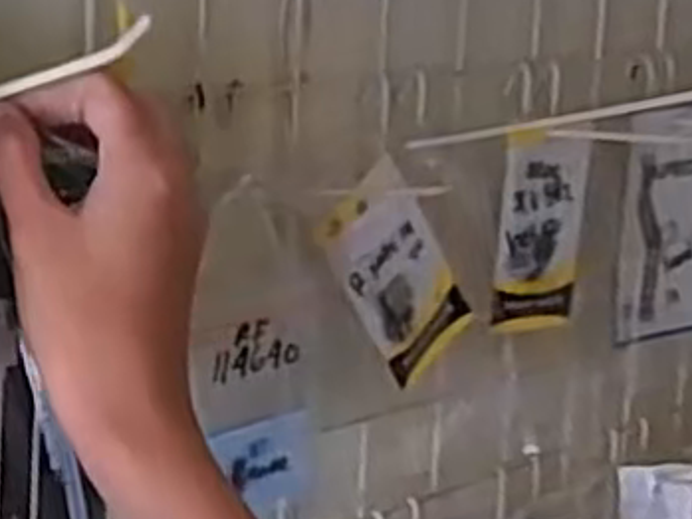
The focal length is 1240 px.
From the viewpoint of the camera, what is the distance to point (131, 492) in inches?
12.54

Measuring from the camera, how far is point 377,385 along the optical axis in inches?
24.85

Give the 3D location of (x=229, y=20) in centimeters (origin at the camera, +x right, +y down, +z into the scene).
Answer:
(-5.2, -10.5, 54.5)

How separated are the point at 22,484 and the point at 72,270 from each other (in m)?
0.092

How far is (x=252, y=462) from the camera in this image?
557 millimetres

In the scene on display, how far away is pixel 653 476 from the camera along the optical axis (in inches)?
31.31

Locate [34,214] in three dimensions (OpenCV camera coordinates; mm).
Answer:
(-89, -13, 345)

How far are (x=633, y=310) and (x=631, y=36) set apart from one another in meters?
0.156

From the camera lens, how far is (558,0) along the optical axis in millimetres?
687

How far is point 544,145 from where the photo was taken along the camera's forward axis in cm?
68.4

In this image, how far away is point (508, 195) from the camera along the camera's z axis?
2.203 ft

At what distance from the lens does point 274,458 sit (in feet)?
1.865

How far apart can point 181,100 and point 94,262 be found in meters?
0.205

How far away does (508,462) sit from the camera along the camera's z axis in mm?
726

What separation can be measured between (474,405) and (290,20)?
0.240m

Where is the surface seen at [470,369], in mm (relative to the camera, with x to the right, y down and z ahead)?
(63, 58, 675)
